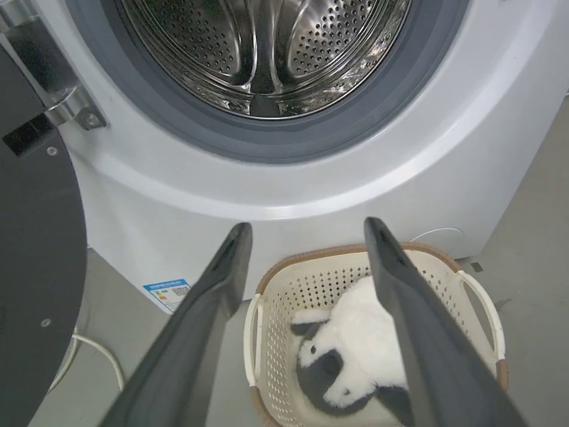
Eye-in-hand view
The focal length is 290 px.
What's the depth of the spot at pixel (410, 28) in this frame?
In camera coordinates, the spot at pixel (410, 28) has a depth of 0.286 meters.
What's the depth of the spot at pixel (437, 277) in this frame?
In camera coordinates, the spot at pixel (437, 277) has a depth of 0.418 meters.
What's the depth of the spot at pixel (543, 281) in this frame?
In camera coordinates, the spot at pixel (543, 281) has a depth of 0.493 meters.
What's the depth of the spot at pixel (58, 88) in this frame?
In camera coordinates, the spot at pixel (58, 88) has a depth of 0.262 meters.
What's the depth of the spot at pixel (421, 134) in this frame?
In camera coordinates, the spot at pixel (421, 134) has a depth of 0.332 meters.
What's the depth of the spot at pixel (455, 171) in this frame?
In camera coordinates, the spot at pixel (455, 171) has a depth of 0.356 meters.
